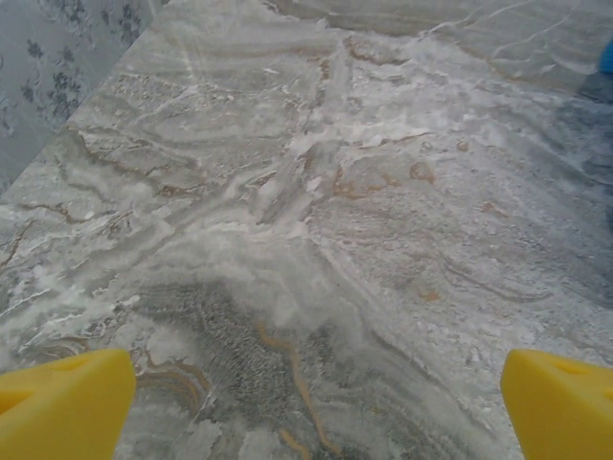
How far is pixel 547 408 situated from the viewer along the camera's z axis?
76 millimetres

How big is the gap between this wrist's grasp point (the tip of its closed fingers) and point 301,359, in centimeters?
6.8

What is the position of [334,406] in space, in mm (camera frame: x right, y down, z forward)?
(9, 69, 147)

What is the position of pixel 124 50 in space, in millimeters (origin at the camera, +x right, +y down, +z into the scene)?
(-188, -181, 373)

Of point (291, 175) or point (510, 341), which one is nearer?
point (510, 341)

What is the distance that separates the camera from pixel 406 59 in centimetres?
27.2

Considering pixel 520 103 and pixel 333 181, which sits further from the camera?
pixel 520 103

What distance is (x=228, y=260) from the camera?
18.6cm

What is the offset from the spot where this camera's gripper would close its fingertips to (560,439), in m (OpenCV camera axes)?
(0.047, 0.005, -0.021)

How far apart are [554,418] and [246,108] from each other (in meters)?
0.231

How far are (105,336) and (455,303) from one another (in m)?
0.158

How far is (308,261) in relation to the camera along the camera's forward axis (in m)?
0.184

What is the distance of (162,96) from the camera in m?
0.262

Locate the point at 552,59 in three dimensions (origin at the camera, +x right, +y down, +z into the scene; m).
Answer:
(0.172, -0.121, 0.264)

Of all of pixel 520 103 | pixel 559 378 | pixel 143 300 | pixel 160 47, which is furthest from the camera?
pixel 160 47

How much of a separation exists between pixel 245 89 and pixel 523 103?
18.5cm

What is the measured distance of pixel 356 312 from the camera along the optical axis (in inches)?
6.63

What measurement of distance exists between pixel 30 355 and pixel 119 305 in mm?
41

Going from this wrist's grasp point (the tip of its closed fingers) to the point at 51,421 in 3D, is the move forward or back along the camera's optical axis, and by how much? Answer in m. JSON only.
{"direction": "back", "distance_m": 0.026}

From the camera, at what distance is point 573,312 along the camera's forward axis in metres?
0.163

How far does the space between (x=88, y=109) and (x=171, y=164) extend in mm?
89

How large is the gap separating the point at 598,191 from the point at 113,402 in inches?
9.35

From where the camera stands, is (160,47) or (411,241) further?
(160,47)

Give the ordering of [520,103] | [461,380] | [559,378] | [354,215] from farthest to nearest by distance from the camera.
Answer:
[520,103]
[354,215]
[461,380]
[559,378]

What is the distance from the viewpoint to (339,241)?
0.189 metres

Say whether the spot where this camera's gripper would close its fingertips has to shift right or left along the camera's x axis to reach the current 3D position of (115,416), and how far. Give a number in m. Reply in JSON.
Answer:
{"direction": "left", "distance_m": 0.047}

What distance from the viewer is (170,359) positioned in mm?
161
